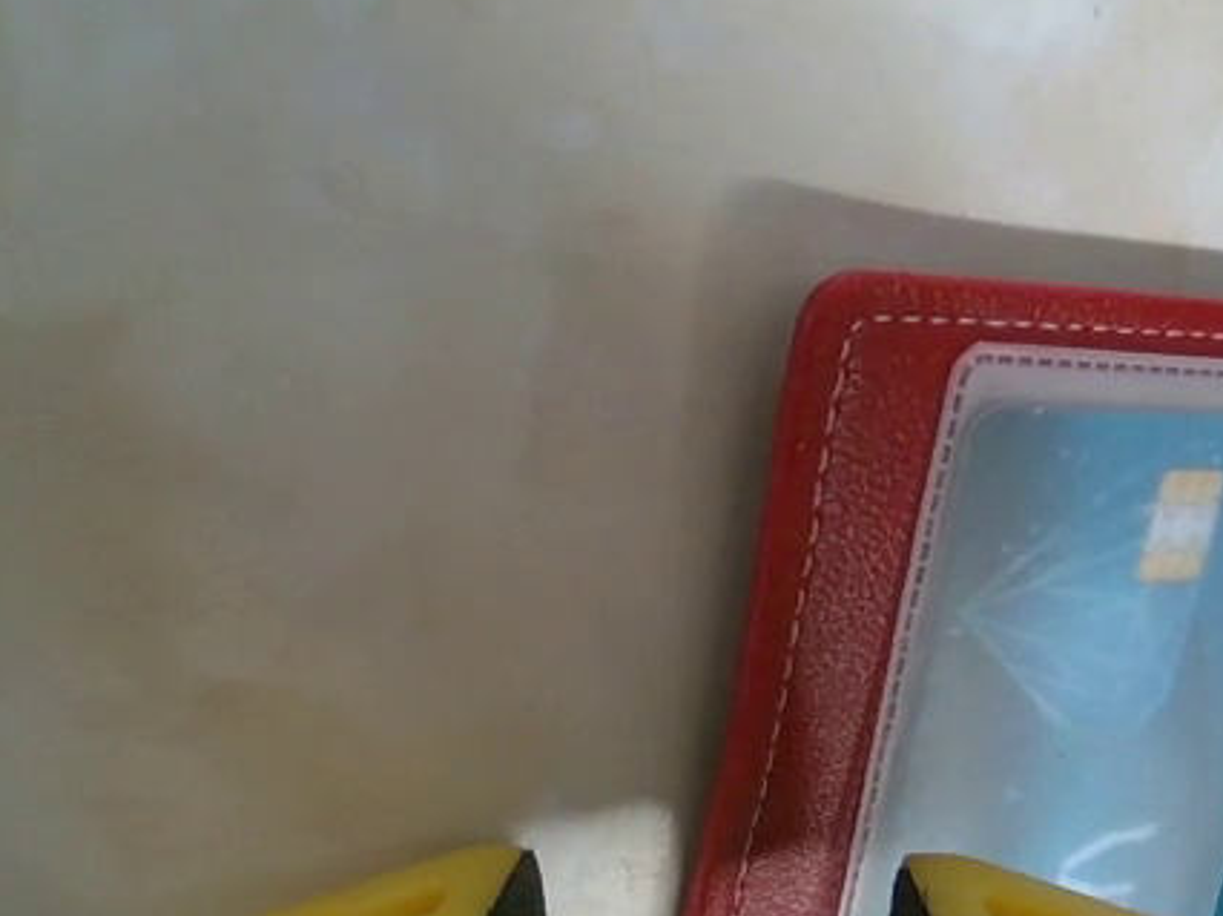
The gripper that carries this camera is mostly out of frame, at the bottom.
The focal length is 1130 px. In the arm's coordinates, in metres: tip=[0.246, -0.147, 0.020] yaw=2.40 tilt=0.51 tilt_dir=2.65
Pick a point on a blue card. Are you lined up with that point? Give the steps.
Blue card: pixel (1112, 613)
Where the gripper would land: (695, 877)
Error right in the image ≈ 0.040 m
Error up in the image ≈ 0.018 m
Image right, in the arm's axes = (cos(yaw), sin(yaw)) = (cos(2.40), sin(2.40)) = (-0.737, 0.675)
Image up, in the arm's axes = (-sin(yaw), cos(yaw)) = (-0.675, -0.737)
Move = error right * image right + error up * image up = 0.040 * (-0.737, 0.675) + 0.018 * (-0.675, -0.737) = (-0.042, 0.014) m
Target = tip + move = (0.246, -0.147) + (-0.042, 0.014) = (0.204, -0.133) m
Length of the move = sqrt((-0.042)^2 + 0.014^2) = 0.044 m
Lined up (within 0.02 m)? 0.044 >= 0.02, so no
